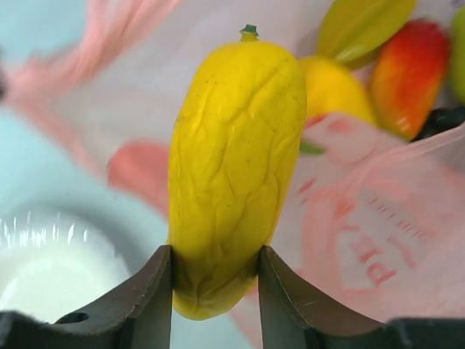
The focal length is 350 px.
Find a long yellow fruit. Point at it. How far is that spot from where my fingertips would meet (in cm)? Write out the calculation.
Where the fingertips would meet: at (215, 248), depth: about 14.9 cm
Long yellow fruit: at (240, 119), depth: about 11.9 cm
Ahead = object depth - fingertip depth = 11.9 - 14.9 = -3.0 cm
Right of the fingertips: about 0.9 cm
Down from the fingertips: about -4.7 cm
Total distance = sqrt(ahead^2 + right^2 + down^2) = sqrt((-3.0)^2 + 0.9^2 + (-4.7)^2) = 5.6 cm
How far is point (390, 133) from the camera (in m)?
0.287
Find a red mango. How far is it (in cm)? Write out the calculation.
Location: (411, 69)
Edge pixels: (376, 63), (439, 88)
Apparent size = sqrt((439 - 376)^2 + (88 - 63)^2) = 68 px
Physical size: about 5.5 cm
Depth = focal length * physical size / apparent size = 350 * 5.5 / 68 = 28.3 cm
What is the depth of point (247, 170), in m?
0.127
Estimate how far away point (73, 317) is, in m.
0.077
